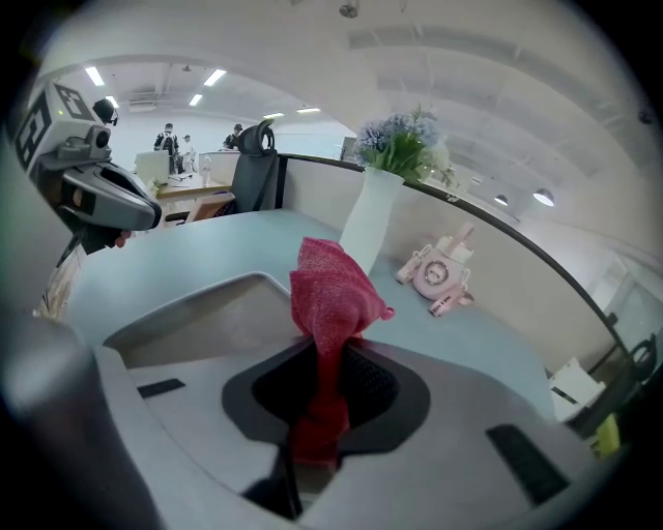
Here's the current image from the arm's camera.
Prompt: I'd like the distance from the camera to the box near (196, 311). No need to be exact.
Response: 12 cm.

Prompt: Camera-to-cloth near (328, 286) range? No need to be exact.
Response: 10 cm.

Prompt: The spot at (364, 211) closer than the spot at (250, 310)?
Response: No.

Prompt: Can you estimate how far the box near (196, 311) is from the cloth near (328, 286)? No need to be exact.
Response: 13 cm.

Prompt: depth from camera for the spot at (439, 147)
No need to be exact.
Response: 18 cm.

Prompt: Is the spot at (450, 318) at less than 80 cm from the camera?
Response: Yes.

